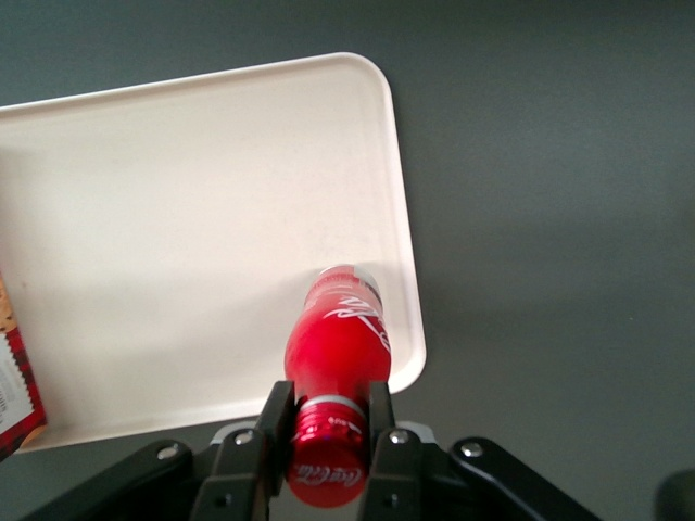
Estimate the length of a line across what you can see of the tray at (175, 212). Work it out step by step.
Real size ≈ 27.1 cm
Edge pixels: (179, 79), (233, 417)
Size in pixels = √((233 - 179)² + (417 - 79)²) = 342 px
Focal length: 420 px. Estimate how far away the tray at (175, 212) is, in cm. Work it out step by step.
Depth = focal length × real size / size in pixels = 420 × 27.1 / 342 = 33.3 cm
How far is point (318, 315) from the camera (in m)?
0.186
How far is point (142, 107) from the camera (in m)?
0.308
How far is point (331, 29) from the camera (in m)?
0.306
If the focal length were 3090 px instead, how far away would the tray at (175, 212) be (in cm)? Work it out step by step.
Depth = focal length × real size / size in pixels = 3090 × 27.1 / 342 = 244.9 cm
